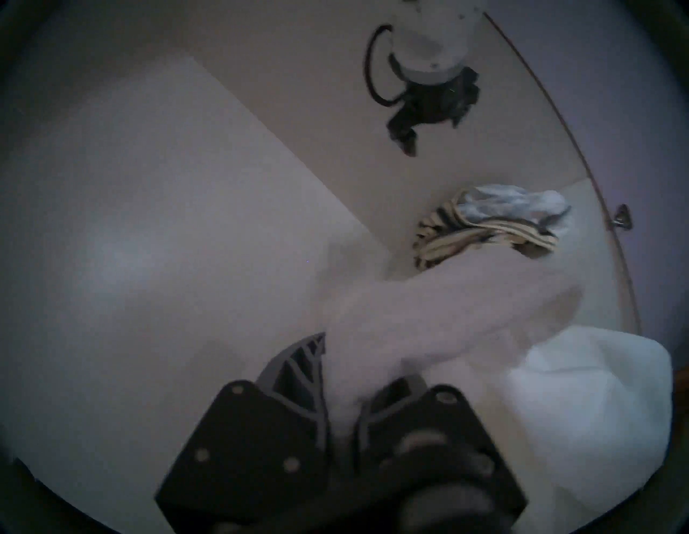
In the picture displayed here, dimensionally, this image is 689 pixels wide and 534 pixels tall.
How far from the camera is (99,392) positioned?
1.128ft

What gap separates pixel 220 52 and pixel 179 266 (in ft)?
1.760

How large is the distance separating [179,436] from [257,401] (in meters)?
0.484

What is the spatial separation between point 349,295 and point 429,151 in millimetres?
383

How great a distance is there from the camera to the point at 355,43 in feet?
1.430

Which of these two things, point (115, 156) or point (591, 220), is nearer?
point (591, 220)

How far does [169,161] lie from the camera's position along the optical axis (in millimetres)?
512

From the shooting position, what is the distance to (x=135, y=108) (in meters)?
0.491

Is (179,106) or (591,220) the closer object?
(591,220)

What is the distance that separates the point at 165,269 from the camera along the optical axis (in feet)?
1.506

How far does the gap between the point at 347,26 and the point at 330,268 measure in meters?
0.511

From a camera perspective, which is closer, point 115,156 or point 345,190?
point 115,156

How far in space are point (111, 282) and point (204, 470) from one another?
515 millimetres

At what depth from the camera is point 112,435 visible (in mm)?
333

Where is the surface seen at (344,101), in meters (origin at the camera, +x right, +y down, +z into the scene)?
(0.005, -0.349, 0.532)

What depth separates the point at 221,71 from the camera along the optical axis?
0.599 meters

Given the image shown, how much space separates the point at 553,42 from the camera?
282mm

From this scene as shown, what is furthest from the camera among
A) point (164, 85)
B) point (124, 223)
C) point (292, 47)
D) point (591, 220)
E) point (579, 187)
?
point (164, 85)

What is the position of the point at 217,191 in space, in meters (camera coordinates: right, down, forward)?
(-0.275, -0.163, 0.556)

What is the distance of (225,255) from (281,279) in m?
0.129

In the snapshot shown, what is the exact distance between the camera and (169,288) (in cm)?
45.5

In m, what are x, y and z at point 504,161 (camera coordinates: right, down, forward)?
(0.311, -0.199, 0.466)

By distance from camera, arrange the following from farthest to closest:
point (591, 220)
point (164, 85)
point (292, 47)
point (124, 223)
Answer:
point (164, 85) → point (292, 47) → point (124, 223) → point (591, 220)
